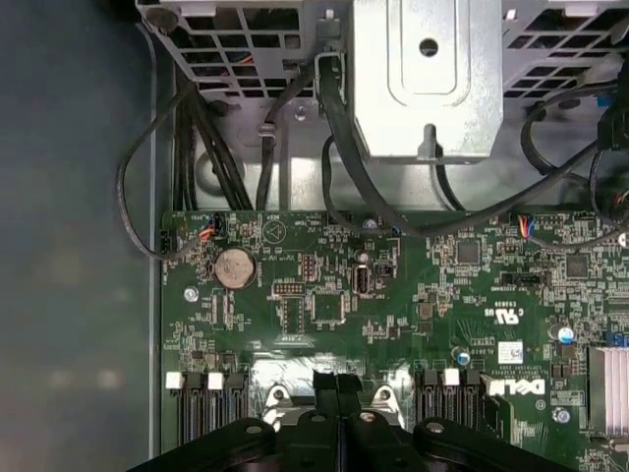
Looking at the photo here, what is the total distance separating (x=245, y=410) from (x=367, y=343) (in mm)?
73

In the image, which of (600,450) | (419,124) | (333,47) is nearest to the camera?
(419,124)

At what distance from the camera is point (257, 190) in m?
0.223

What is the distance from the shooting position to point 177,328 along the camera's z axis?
208 mm

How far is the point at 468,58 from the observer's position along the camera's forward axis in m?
0.126

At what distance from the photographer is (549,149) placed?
224mm

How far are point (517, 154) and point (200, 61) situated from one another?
0.178 m

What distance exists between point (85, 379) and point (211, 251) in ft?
0.280

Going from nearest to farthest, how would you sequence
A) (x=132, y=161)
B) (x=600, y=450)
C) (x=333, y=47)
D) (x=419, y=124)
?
(x=419, y=124) < (x=333, y=47) < (x=132, y=161) < (x=600, y=450)

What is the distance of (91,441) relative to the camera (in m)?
0.148

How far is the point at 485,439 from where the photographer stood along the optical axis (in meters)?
0.102

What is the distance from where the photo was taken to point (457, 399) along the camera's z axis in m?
0.202

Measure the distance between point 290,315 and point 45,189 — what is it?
4.95 inches

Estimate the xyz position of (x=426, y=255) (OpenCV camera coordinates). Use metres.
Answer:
(0.061, 0.007, 0.208)

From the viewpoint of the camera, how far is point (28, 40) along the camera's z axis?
116mm

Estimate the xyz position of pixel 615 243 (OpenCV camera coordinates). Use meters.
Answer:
(0.163, 0.001, 0.207)

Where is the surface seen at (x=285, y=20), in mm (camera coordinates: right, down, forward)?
(-10, -82, 143)

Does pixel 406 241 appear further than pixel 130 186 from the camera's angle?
Yes

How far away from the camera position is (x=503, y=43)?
157 mm

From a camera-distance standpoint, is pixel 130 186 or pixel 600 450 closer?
pixel 130 186

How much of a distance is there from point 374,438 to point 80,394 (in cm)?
10.9

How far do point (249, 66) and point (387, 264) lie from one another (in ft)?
0.392

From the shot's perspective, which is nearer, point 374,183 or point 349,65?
point 349,65
